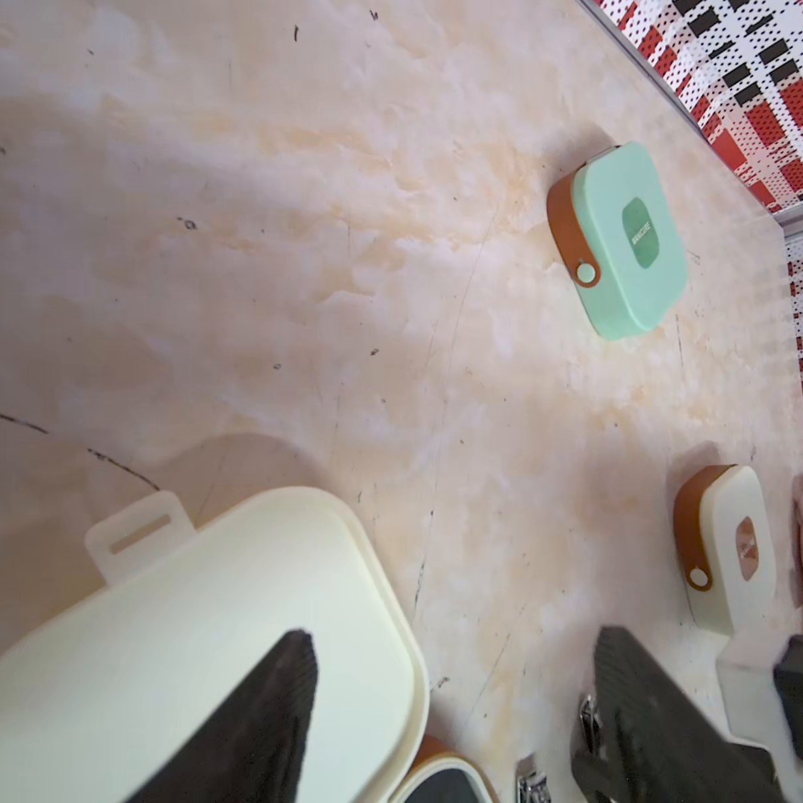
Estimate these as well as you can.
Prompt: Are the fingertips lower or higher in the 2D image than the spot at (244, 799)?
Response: higher

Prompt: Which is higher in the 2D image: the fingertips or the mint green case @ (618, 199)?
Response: the mint green case @ (618, 199)

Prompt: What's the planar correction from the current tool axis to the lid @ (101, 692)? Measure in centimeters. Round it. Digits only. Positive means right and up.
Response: -9, -3

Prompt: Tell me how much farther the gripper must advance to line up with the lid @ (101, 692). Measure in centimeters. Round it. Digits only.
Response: 1

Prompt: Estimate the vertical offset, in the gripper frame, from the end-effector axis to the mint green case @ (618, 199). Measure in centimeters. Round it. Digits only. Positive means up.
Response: 6

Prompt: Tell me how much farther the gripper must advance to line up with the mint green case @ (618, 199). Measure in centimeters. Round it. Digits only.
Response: 24

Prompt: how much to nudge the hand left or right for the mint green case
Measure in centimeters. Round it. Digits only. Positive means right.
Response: 10

